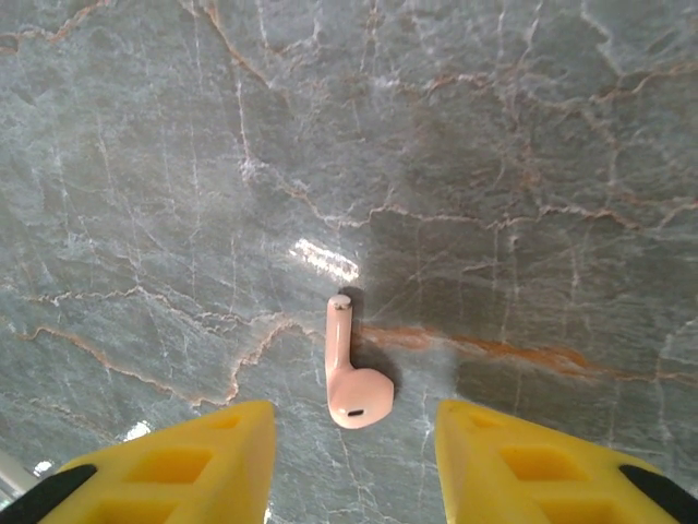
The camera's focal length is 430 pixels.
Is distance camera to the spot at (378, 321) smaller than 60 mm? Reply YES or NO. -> NO
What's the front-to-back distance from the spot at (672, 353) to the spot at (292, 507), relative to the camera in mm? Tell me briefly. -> About 61 mm further away.
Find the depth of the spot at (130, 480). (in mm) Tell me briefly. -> That's 61 mm.
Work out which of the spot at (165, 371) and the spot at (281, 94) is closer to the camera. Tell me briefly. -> Pretty sure it's the spot at (281, 94).
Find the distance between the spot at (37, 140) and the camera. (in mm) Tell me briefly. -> Somewhere near 133 mm.
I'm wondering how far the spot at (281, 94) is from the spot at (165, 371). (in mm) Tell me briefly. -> roughly 103 mm
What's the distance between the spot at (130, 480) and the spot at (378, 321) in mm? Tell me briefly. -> The distance is about 60 mm.
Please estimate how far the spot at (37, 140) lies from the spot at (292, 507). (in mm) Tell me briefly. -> It comes to 144 mm.
